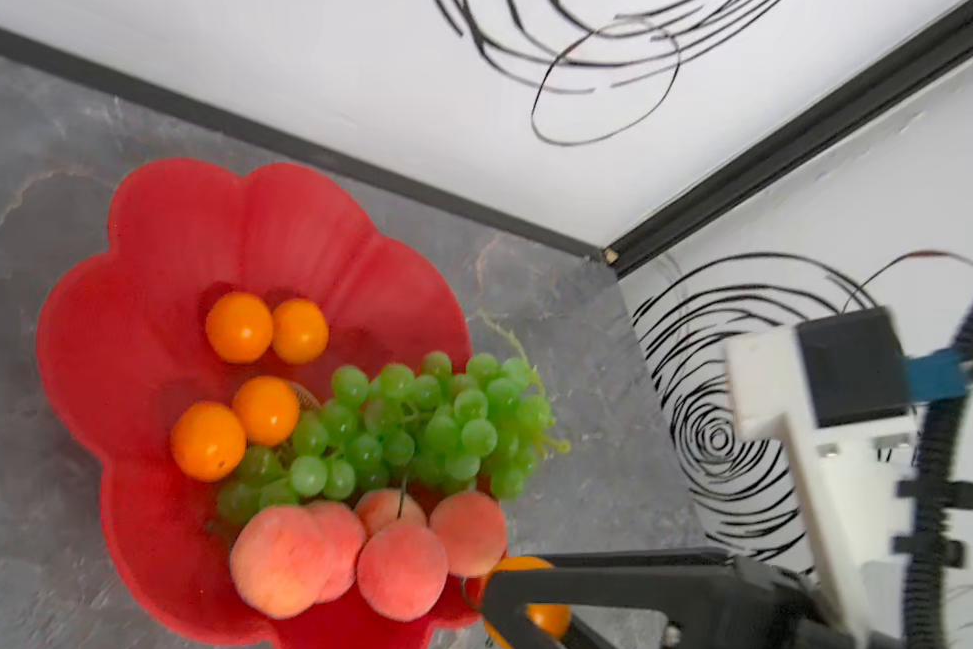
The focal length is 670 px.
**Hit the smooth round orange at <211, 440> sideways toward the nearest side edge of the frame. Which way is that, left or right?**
left

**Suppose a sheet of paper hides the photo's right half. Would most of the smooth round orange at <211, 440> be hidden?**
no

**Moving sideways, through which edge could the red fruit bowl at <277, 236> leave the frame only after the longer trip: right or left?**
right

